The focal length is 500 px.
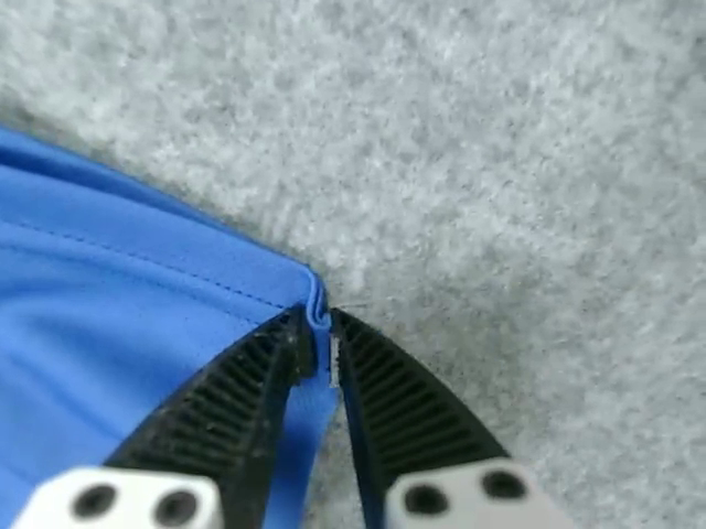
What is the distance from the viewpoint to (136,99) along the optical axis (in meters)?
0.105

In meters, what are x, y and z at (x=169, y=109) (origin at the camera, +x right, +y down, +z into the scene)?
(-0.038, -0.031, 0.106)

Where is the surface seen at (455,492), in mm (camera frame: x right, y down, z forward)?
(16, 35, 75)

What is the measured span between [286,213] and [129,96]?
0.133 ft

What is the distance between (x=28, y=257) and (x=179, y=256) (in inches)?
1.32

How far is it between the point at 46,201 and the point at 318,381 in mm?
75

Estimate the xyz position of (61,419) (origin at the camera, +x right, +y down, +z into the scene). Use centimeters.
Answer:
(-7.2, 4.1, 12.7)

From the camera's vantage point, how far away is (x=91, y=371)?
4.78 inches

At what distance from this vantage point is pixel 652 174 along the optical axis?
114 mm

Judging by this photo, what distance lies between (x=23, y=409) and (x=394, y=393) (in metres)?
0.094

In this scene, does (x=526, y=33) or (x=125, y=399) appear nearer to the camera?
(x=526, y=33)

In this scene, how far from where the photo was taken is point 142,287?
119 millimetres

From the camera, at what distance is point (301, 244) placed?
0.118 metres

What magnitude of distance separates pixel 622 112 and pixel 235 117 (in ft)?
0.275

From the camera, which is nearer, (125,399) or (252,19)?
(252,19)

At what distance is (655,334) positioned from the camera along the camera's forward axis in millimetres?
129

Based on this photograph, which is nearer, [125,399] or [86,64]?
[86,64]

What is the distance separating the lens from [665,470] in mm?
145

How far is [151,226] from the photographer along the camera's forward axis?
0.364 feet

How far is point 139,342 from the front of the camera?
0.121 meters
